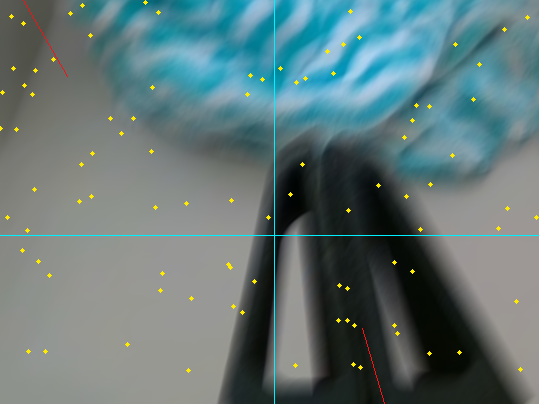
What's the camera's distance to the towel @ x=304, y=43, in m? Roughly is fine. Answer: ~0.31m
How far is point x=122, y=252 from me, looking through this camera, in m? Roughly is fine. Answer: ~0.34m
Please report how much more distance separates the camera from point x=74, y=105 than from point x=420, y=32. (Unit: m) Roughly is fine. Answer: ~0.08m
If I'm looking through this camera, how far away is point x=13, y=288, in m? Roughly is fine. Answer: ~0.32m
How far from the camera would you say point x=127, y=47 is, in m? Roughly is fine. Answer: ~0.33m
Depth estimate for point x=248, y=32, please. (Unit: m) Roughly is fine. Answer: ~0.30m
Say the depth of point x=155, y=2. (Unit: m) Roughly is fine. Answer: ~0.32m
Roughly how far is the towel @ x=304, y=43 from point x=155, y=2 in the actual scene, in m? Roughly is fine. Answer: ~0.07m
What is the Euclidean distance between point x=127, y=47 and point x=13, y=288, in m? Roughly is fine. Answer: ~0.12m
